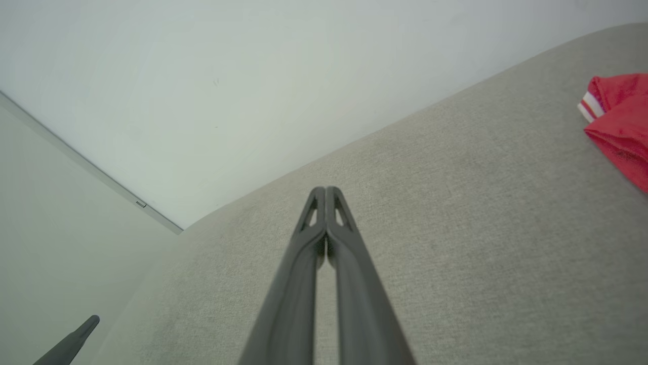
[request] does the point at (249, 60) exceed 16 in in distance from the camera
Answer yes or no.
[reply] yes
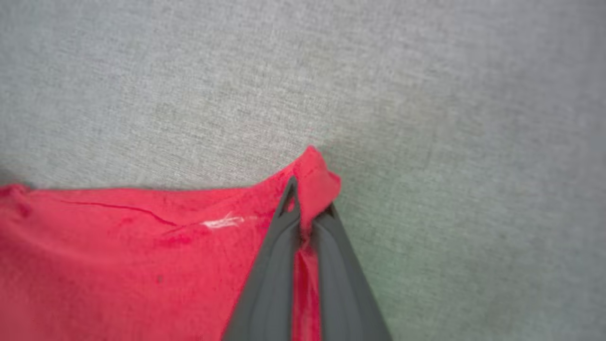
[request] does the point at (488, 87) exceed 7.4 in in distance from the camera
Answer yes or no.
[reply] no
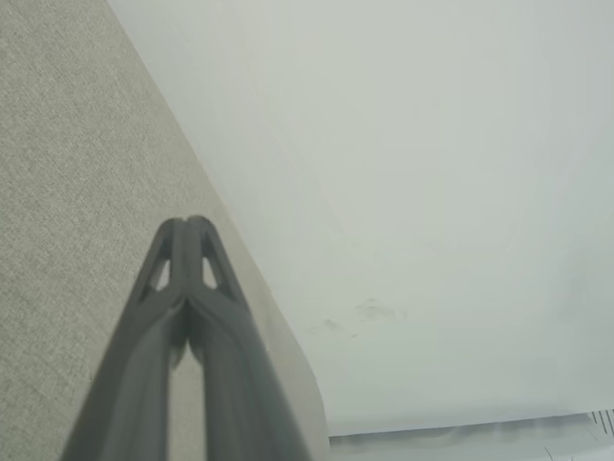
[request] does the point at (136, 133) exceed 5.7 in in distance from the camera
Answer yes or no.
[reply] yes
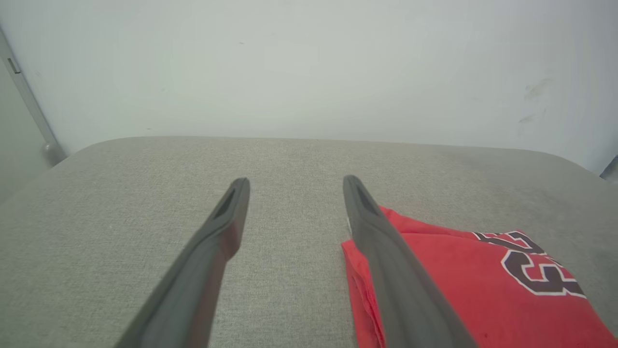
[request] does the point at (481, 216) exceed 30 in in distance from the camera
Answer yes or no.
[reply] no
